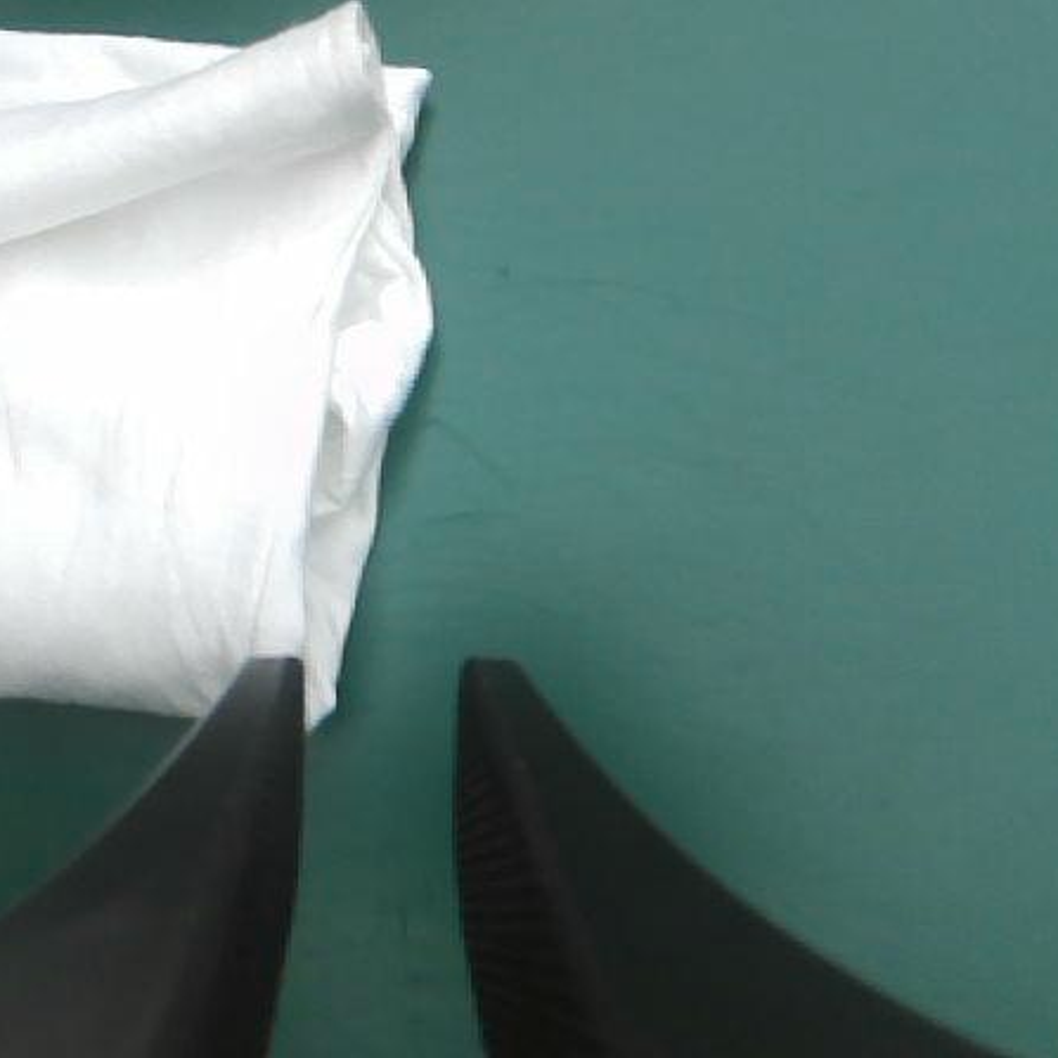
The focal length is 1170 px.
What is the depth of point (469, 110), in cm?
27.2
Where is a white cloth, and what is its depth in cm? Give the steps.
Location: (20, 337)
Opposite edges: (14, 695), (22, 35)
Span in the image = sqrt((22 - 14)^2 + (695 - 35)^2) = 660 px
Actual span ≈ 15.5 cm
Depth = focal length * actual span / span in the image = 1170 * 15.5 / 660 = 27.5 cm
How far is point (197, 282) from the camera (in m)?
0.26
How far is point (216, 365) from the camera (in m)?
0.25
